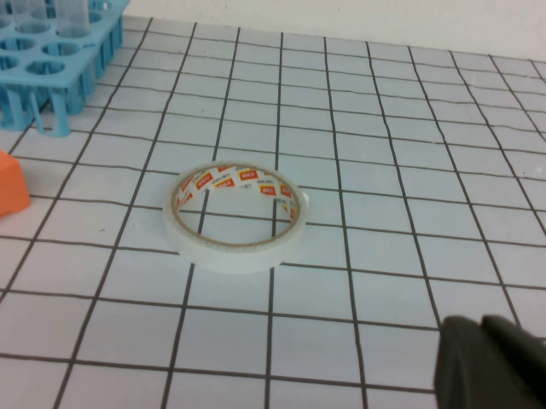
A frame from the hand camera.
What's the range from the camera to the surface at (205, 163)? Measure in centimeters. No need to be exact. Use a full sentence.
From the lens, the surface at (205, 163) is about 39 centimetres away.
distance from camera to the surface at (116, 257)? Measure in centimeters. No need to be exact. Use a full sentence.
Seen from the camera, the surface at (116, 257) lies at a depth of 31 centimetres.
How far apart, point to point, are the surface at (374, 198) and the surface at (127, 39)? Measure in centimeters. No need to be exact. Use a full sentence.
The segment joining the surface at (374, 198) and the surface at (127, 39) has a length of 30 centimetres.
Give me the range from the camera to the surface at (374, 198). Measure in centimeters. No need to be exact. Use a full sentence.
The camera sees the surface at (374, 198) at a depth of 37 centimetres.
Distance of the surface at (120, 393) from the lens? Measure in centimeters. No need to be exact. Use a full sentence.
The estimated depth of the surface at (120, 393) from the camera is 24 centimetres.
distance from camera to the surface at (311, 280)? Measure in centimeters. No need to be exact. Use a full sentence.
The camera is separated from the surface at (311, 280) by 31 centimetres.
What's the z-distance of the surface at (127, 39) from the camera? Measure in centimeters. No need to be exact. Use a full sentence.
The surface at (127, 39) appears at a camera distance of 51 centimetres.
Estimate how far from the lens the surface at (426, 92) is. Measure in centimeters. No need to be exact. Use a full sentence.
Seen from the camera, the surface at (426, 92) lies at a depth of 50 centimetres.
